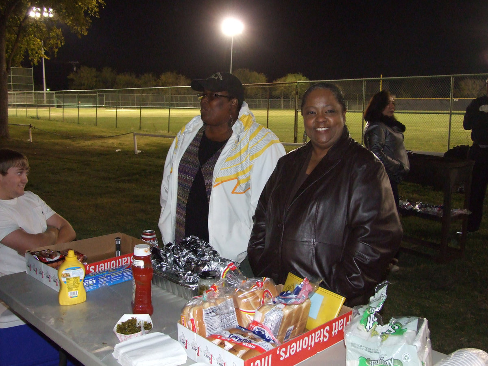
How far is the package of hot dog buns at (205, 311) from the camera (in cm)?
162.9
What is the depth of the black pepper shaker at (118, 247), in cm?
265.8
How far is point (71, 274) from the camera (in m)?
2.113
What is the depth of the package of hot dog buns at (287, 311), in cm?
162.9
